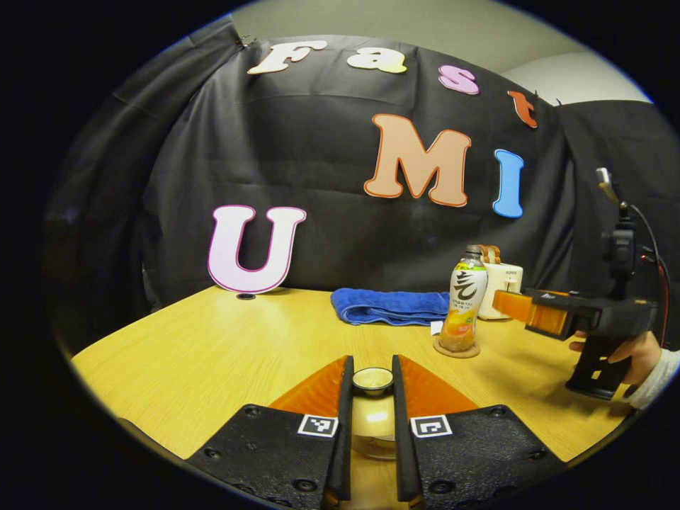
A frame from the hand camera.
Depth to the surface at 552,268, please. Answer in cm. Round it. 53 centimeters
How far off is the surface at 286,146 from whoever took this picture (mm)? 581 millimeters
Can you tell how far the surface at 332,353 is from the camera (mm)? 292 millimeters
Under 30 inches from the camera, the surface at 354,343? Yes
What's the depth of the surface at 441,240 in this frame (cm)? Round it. 61 centimeters
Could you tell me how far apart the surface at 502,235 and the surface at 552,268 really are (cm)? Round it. 25 centimeters
